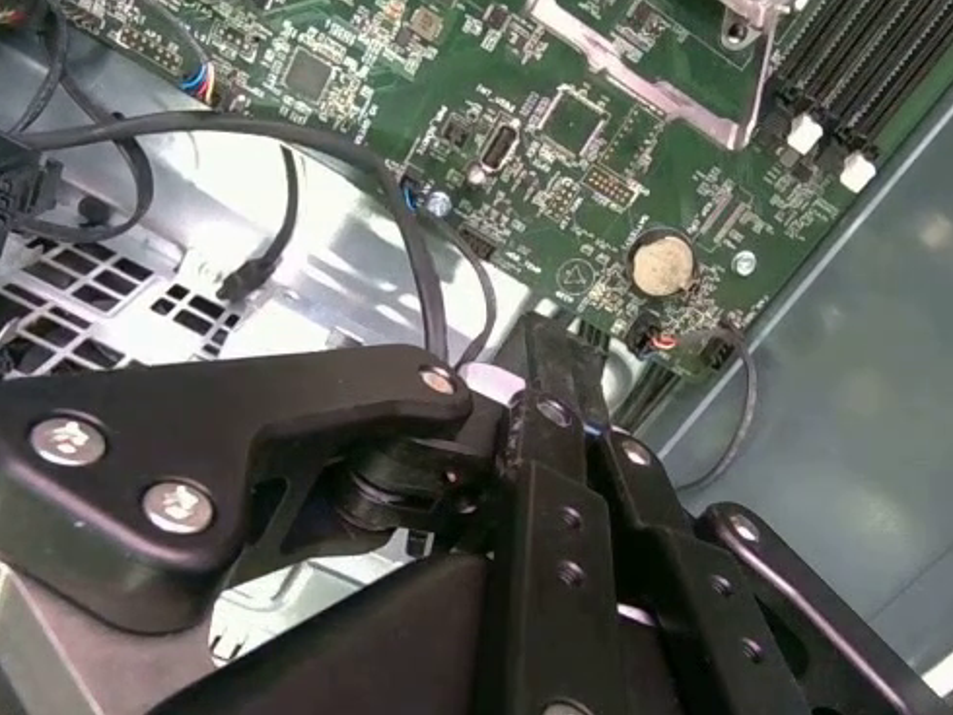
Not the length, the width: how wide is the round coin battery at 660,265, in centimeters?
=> About 2.3 centimeters
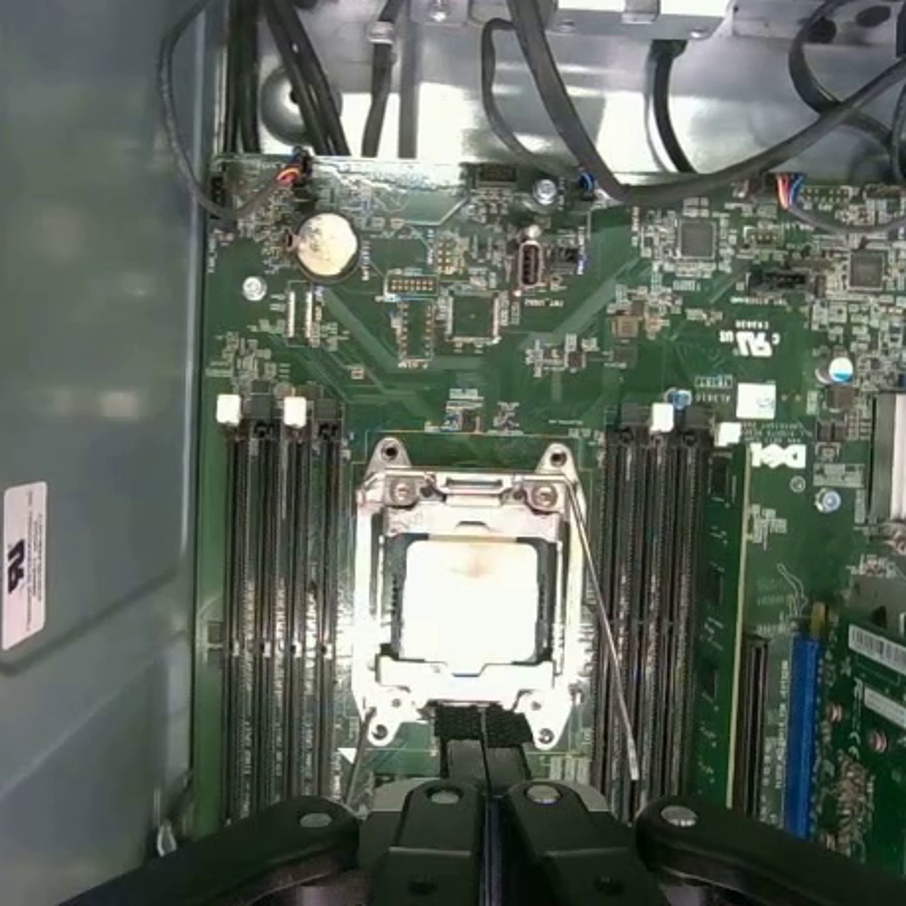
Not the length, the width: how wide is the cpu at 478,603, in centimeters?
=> About 4.8 centimeters
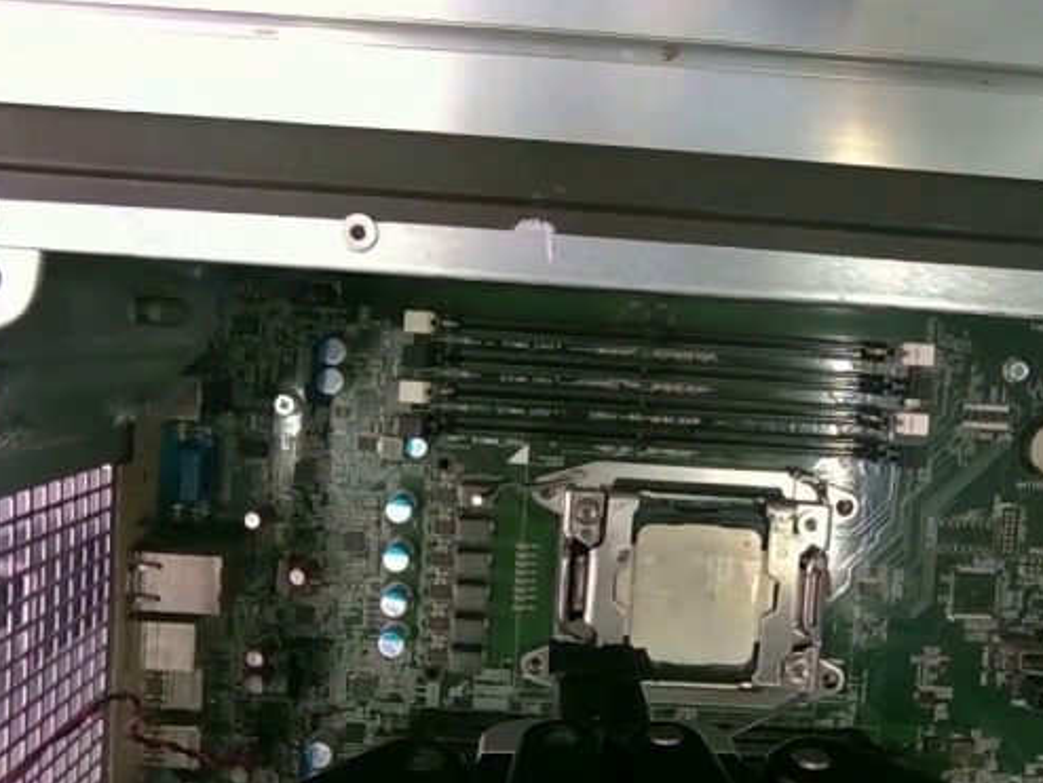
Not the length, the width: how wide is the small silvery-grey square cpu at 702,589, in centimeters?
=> About 4.1 centimeters
